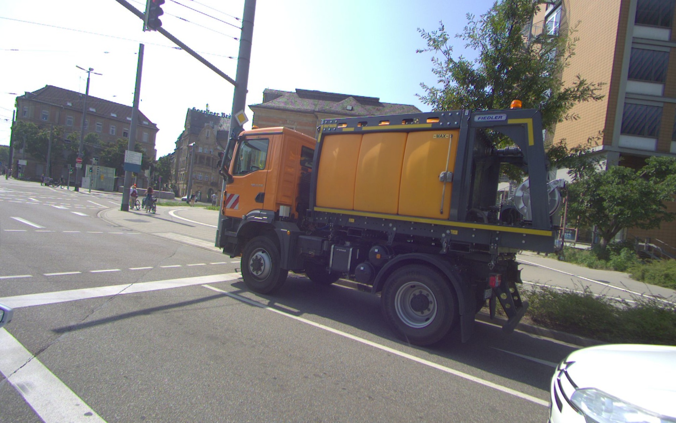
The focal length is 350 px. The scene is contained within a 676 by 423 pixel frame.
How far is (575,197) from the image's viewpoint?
23.0m

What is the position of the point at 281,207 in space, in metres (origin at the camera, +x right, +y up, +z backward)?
(-1.05, 0.24, -6.25)

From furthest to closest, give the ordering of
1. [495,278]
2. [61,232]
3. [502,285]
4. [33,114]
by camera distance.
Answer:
1. [33,114]
2. [61,232]
3. [502,285]
4. [495,278]

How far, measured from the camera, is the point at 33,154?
70314 millimetres

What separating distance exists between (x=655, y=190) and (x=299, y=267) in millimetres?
22944

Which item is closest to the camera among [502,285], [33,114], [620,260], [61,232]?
[502,285]

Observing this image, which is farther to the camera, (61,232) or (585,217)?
(585,217)

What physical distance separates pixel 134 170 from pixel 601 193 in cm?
2918

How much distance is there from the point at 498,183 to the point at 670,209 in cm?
2453

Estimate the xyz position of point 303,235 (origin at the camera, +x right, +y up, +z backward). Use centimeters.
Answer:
(-65, -24, -618)

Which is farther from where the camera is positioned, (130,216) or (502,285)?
(130,216)

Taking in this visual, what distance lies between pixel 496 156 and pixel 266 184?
4.22 m

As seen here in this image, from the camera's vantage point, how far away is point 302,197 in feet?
21.3

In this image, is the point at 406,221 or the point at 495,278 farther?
the point at 406,221

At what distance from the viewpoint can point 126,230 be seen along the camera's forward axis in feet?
45.7

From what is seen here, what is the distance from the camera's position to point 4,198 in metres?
19.7

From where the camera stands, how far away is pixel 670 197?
18.3m

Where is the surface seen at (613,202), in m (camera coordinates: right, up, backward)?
(15.87, 1.02, -20.10)

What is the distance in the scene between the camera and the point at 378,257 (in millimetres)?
5067

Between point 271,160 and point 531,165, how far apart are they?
14.5 ft

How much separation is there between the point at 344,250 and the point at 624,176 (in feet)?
74.5

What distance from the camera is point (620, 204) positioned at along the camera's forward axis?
1994 cm

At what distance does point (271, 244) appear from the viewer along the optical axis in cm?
623
